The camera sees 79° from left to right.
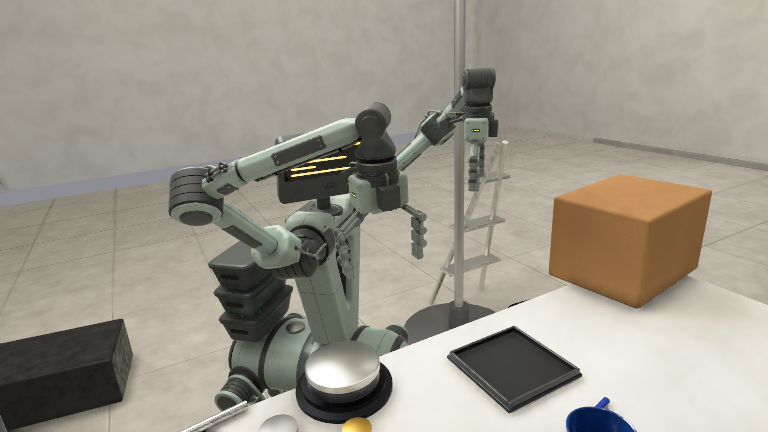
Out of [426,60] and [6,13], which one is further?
[426,60]

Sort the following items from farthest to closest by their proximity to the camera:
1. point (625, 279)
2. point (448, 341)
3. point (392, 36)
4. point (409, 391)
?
1. point (392, 36)
2. point (625, 279)
3. point (448, 341)
4. point (409, 391)

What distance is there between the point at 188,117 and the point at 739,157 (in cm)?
669.1

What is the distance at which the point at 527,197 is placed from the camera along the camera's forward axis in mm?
4369

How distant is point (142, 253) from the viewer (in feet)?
11.65

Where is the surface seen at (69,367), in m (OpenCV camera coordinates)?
(-1.280, 0.616, 1.885)

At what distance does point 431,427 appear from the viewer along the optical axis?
763mm

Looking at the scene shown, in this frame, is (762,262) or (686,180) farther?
(686,180)

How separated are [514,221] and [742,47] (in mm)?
3320

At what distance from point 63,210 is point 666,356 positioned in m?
5.42

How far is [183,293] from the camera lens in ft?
9.53

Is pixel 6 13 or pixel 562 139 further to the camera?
pixel 562 139

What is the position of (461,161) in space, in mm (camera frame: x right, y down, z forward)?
(335, -236, 2004)

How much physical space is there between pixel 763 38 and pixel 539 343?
5435mm

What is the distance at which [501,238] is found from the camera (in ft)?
11.40

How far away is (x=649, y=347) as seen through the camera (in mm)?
931

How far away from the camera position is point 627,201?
3.631 feet

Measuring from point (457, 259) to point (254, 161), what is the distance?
5.133 ft

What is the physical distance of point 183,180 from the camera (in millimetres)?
760

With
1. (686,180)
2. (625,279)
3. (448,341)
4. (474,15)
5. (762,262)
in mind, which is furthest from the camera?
(474,15)

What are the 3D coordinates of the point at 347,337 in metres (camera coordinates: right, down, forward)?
(-0.106, 0.354, 1.352)

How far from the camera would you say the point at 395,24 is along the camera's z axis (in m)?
7.42

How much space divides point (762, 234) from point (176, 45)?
256.11 inches
